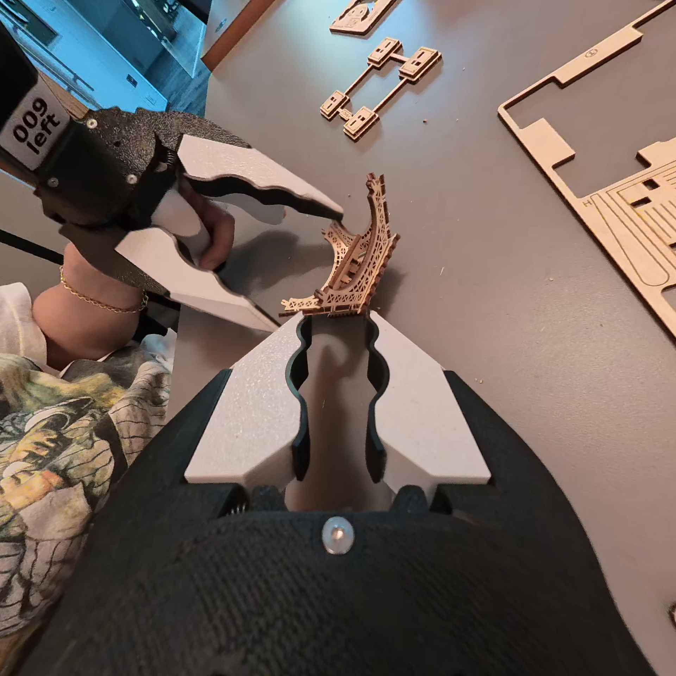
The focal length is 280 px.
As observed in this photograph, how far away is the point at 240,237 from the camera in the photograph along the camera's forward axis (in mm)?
283

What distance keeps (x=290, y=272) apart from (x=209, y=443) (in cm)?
17.2

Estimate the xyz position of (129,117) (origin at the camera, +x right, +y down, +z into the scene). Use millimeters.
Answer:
(-120, -127, 163)

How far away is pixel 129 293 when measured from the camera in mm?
262

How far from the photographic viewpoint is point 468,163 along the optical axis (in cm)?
16.9

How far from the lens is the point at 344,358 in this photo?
16.8cm

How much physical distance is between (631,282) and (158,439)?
0.169 meters

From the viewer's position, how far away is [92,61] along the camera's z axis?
10.707ft

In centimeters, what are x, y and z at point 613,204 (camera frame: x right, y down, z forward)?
(11.6, -5.6, 11.9)

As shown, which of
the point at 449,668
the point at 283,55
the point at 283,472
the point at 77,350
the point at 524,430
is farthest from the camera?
the point at 283,55

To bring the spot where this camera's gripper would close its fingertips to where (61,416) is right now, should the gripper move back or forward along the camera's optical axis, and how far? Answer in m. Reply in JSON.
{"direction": "forward", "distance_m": 0.082}

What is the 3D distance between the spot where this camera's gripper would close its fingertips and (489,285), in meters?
0.076

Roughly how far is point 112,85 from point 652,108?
5.194 m

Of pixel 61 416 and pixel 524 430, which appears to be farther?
pixel 61 416

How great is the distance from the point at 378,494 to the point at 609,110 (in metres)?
0.214

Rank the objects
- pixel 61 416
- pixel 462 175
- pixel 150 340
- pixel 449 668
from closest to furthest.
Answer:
pixel 449 668, pixel 462 175, pixel 61 416, pixel 150 340

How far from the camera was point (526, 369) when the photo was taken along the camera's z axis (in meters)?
0.118

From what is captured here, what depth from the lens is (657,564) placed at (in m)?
0.083

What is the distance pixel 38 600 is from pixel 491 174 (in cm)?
37.8

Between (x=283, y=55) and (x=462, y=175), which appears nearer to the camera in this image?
(x=462, y=175)

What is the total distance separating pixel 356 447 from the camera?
145 mm

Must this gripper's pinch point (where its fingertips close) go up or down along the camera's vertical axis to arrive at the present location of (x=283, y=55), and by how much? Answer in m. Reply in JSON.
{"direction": "up", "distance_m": 0.383}

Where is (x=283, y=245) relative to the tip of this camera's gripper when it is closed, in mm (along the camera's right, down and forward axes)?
(-46, -63, 87)

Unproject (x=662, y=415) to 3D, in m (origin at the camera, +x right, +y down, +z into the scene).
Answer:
(0.107, 0.026, 0.093)

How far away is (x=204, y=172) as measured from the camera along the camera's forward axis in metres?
0.164

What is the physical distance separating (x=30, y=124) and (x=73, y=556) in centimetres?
26.2

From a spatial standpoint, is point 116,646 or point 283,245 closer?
point 116,646
